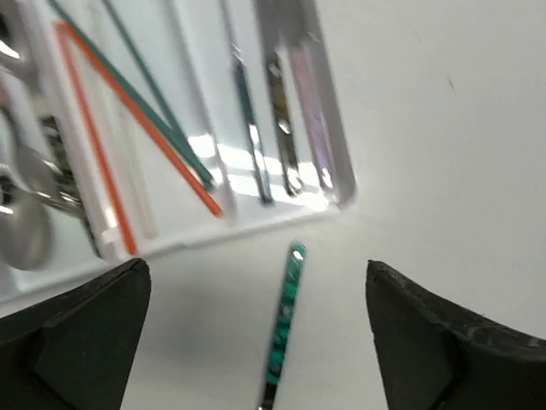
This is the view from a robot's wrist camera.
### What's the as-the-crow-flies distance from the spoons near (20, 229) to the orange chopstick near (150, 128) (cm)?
About 12.3 cm apart.

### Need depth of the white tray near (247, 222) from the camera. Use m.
0.334 m or so.

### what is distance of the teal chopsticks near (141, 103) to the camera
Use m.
Roughly 0.324 m.

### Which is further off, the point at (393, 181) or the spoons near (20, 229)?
The point at (393, 181) is deeper.

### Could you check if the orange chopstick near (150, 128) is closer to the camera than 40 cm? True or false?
true

